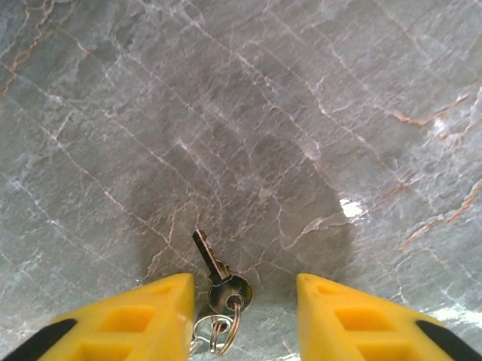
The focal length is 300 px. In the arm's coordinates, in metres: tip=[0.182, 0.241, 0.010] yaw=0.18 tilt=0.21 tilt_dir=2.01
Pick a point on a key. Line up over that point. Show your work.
Key: at (213, 263)
Spot straight below the gripper: (245, 288)
Offset right in the picture ≈ -0.010 m
Offset up in the picture ≈ 0.009 m
Picture right, in the arm's axes = (cos(yaw), sin(yaw)) = (cos(0.18), sin(0.18)) = (0.984, 0.179)
Picture up, in the arm's axes = (-sin(yaw), cos(yaw)) = (-0.179, 0.984)
Move = offset right × picture right + offset up × picture up = -0.010 × (0.984, 0.179) + 0.009 × (-0.179, 0.984) = (-0.011, 0.007) m
New position = tip + move = (0.182, 0.241) + (-0.011, 0.007) = (0.171, 0.248) m
Length of the move = √((-0.011)² + 0.007²) = 0.013 m
Lined up to begin with (within 0.02 m)? 0.013 < 0.02, so yes
